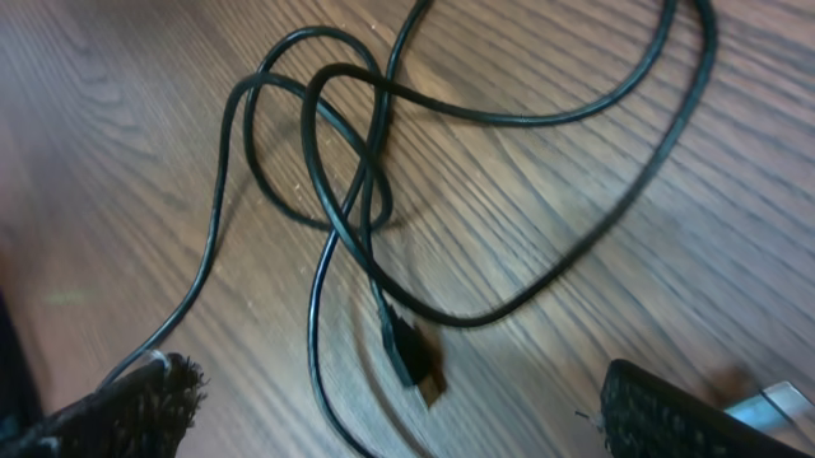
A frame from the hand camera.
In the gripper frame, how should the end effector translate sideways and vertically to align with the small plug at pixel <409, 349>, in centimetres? 0.2 cm to the right and 5.5 cm down
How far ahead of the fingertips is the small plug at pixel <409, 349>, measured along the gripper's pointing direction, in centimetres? 7.3 cm
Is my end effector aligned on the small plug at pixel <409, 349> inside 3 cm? No
